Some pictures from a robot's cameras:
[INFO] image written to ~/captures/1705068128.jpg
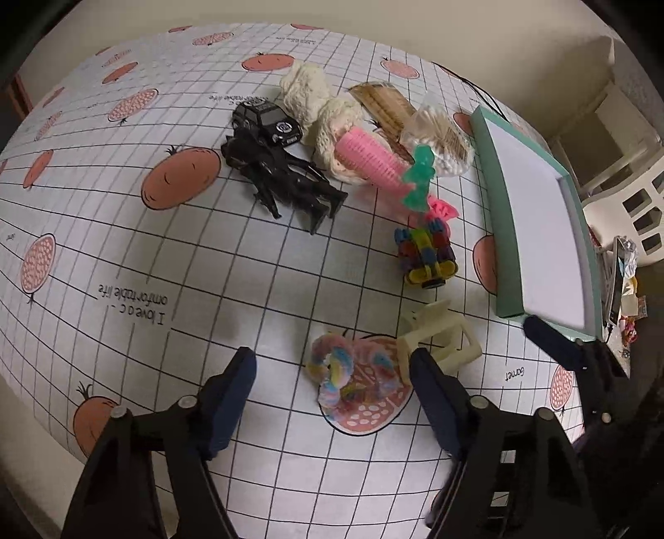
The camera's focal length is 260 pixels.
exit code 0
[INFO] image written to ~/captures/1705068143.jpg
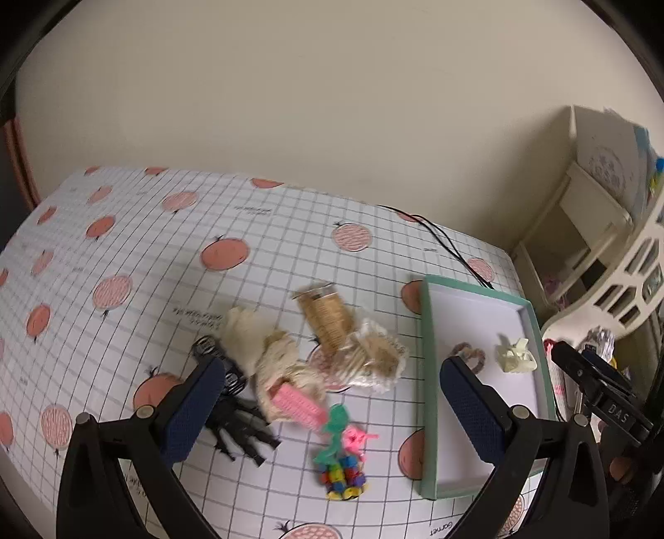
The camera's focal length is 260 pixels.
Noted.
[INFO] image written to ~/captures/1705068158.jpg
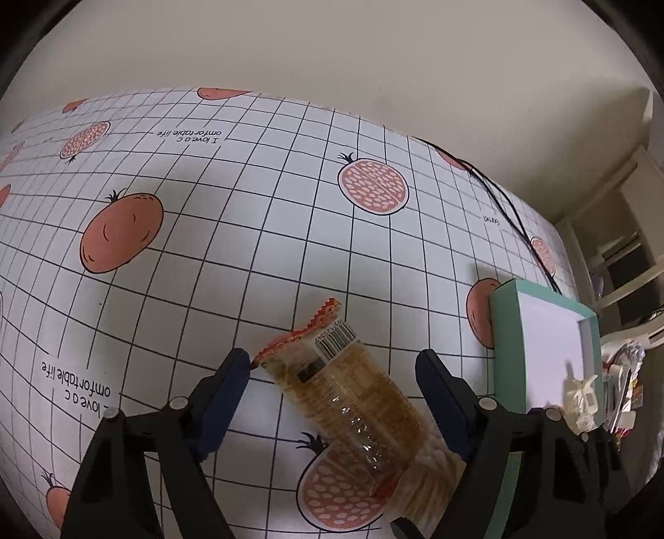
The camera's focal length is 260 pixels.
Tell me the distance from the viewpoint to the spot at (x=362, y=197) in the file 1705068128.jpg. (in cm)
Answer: Its depth is about 17.1 centimetres.
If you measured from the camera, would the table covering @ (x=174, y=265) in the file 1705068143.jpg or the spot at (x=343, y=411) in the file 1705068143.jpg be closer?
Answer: Pretty sure it's the spot at (x=343, y=411) in the file 1705068143.jpg.
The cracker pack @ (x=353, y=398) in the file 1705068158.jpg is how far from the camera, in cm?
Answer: About 10.5 centimetres.
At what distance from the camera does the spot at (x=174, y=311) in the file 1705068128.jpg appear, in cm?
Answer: Approximately 12.7 centimetres.
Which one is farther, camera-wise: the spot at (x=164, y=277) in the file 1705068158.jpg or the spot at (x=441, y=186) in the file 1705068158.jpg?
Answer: It's the spot at (x=441, y=186) in the file 1705068158.jpg.
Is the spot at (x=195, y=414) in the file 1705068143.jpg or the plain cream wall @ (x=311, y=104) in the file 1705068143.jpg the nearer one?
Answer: The spot at (x=195, y=414) in the file 1705068143.jpg is the nearer one.
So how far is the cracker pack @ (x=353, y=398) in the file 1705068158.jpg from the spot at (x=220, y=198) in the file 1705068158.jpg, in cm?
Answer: About 14.7 centimetres, straight-line.
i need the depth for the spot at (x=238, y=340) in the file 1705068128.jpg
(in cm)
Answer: Maybe 13.1 centimetres.
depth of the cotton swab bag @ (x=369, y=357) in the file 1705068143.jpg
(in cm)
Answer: Depth: 24.6 centimetres.
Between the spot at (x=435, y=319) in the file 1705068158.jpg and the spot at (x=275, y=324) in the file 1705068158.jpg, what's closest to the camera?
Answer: The spot at (x=275, y=324) in the file 1705068158.jpg is the nearer one.
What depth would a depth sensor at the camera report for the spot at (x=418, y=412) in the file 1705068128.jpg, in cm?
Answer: It's roughly 13.9 centimetres from the lens.
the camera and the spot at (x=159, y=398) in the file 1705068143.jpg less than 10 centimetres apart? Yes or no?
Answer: no
